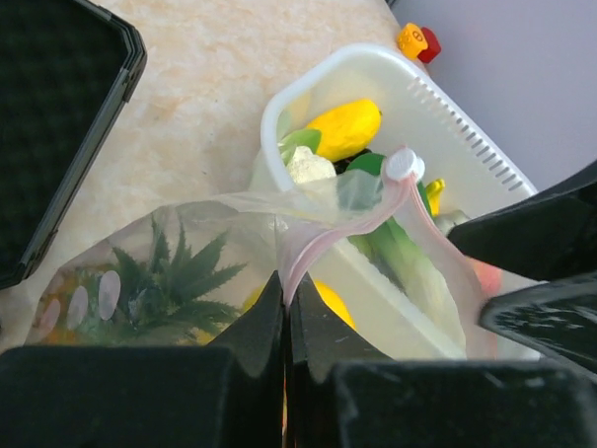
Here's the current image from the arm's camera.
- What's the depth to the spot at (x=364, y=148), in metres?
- The depth is 0.537 metres.
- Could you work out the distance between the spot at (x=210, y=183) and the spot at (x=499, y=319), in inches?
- Just about 14.5 inches.
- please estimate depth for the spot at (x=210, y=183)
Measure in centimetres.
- The spot at (x=210, y=183) sits about 48.4 centimetres away.
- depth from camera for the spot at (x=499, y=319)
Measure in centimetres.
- About 17.5 centimetres from the camera.
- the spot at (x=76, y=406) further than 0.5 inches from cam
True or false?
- true
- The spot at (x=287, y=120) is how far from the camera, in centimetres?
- I'd say 42.3 centimetres.
